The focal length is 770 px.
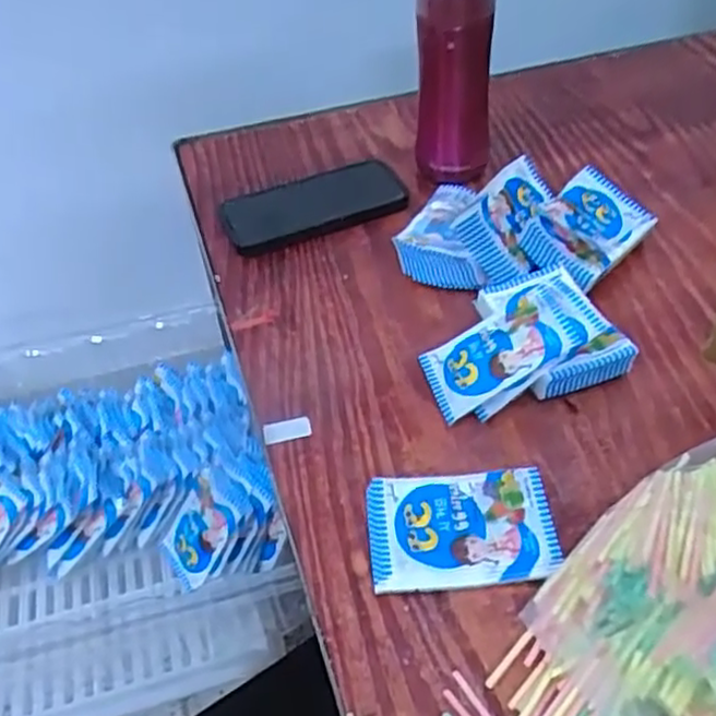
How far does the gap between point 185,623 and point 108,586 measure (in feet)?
0.41

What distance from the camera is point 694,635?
0.37m

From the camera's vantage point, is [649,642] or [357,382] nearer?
[649,642]

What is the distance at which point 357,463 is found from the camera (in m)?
0.50

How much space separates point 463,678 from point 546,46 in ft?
2.76

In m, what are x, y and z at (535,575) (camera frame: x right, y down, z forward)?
(0.100, 0.122, 0.430)

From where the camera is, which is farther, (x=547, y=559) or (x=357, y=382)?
(x=357, y=382)

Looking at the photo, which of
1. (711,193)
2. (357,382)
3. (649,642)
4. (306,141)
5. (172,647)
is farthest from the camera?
(306,141)

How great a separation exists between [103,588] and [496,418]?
1.427 feet

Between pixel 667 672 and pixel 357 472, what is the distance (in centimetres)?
21.3

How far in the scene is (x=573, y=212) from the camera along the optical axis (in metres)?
0.62

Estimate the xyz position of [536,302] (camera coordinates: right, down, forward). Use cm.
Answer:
(12.5, -3.8, 53.4)

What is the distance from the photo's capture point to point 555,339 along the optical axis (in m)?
0.51

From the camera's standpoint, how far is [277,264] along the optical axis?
2.186 feet

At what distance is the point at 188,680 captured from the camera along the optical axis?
0.63 metres

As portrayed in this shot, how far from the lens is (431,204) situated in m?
0.67

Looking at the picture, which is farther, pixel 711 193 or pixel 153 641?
pixel 711 193

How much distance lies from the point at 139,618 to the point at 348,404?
289 millimetres

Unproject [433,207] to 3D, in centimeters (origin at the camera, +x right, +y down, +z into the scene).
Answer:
(6.6, -13.1, 66.9)

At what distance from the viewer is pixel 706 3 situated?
1020 millimetres

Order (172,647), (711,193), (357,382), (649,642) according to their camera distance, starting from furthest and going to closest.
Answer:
(711,193)
(172,647)
(357,382)
(649,642)

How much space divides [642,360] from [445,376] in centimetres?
13.9

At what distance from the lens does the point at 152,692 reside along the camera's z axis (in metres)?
0.63
